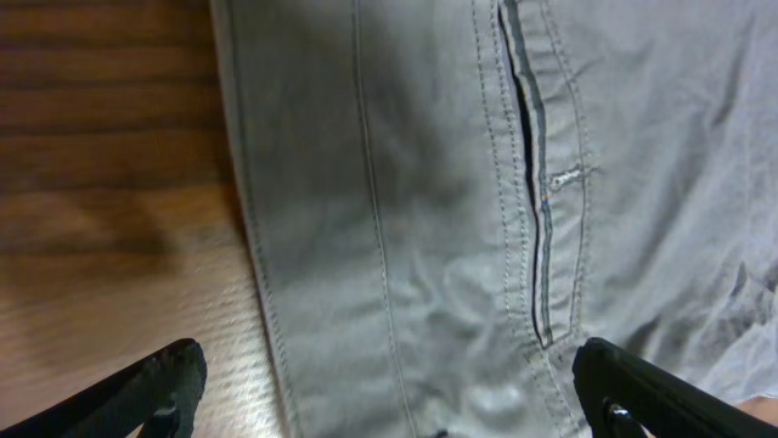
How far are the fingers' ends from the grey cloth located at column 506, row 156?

Approximately 9.2 cm.

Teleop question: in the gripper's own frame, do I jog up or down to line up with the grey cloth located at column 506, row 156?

Up.

